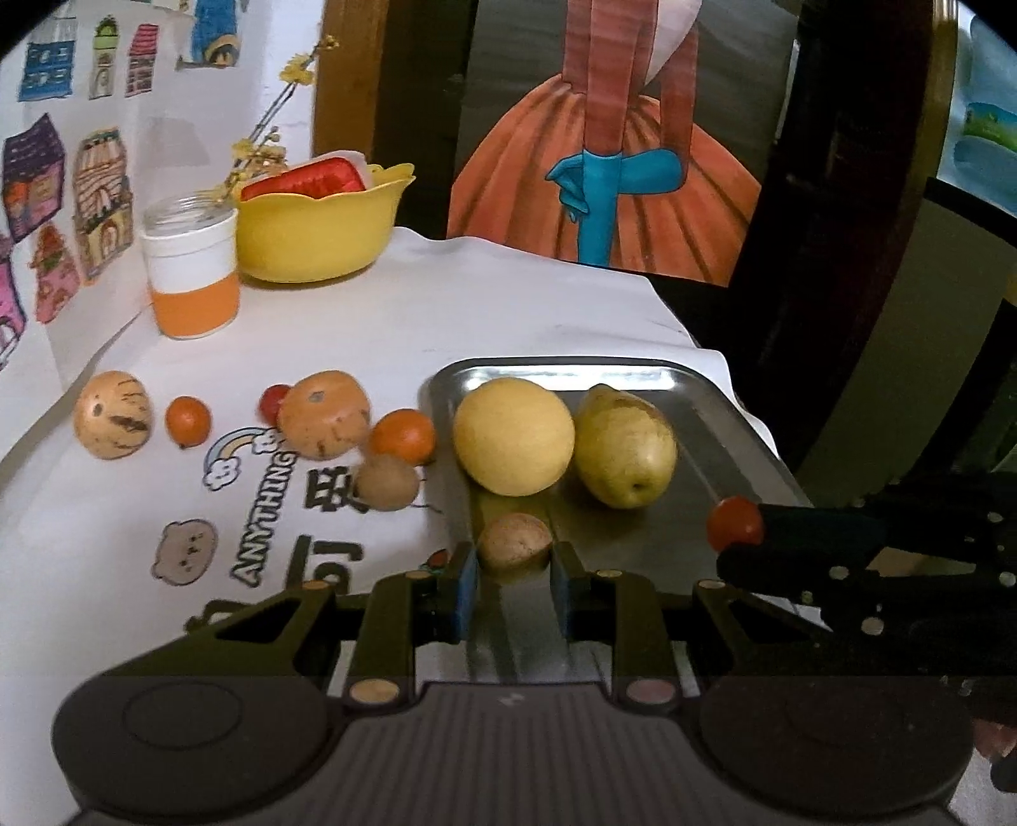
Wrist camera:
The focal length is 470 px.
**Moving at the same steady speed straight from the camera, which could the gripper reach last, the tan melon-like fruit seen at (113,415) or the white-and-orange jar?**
the white-and-orange jar

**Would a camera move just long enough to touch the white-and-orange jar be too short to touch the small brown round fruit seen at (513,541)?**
no

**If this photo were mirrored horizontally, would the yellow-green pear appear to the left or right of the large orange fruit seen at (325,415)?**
left

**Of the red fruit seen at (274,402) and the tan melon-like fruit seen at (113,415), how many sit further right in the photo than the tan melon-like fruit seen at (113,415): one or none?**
one

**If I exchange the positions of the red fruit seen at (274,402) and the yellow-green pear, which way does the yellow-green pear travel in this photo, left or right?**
left

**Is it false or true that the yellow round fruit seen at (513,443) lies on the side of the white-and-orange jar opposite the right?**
false

